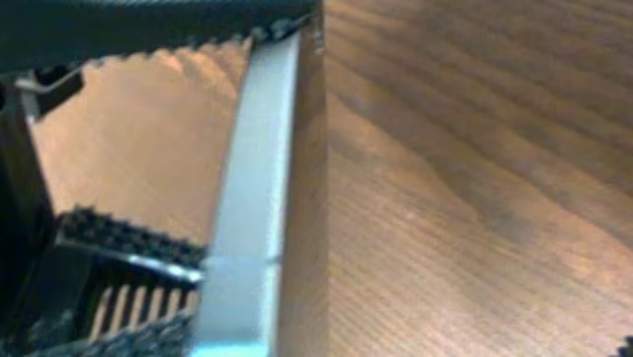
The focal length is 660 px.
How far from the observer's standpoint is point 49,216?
0.604 ft

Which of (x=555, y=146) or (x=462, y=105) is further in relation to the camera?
(x=462, y=105)

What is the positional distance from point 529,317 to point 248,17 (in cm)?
17.0

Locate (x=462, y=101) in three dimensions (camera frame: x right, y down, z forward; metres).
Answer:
(0.061, -0.032, 0.277)

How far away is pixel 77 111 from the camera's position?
0.463 m

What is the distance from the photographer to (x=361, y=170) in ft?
0.974

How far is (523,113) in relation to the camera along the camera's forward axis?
25.9cm

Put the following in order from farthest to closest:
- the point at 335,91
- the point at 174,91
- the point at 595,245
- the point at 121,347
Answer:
the point at 174,91, the point at 335,91, the point at 595,245, the point at 121,347

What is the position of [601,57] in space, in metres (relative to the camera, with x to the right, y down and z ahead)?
(0.107, -0.046, 0.247)

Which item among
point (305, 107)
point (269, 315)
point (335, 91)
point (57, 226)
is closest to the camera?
point (269, 315)

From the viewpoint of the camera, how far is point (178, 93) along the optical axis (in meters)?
0.398

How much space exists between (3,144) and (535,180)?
18.3 centimetres

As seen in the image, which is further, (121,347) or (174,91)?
(174,91)

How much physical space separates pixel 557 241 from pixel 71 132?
13.67 inches

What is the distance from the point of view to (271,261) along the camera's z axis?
0.217 feet

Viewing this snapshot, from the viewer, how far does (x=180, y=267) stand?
0.173 meters

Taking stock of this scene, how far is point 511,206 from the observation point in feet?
0.820

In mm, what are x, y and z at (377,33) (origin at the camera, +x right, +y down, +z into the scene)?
(30, -71, 317)

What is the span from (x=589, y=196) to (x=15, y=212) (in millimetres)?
186

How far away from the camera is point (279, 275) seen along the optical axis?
2.61 inches

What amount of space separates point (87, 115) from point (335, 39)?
21.1 cm

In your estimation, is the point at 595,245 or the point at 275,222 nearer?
the point at 275,222

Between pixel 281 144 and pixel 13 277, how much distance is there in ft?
0.380
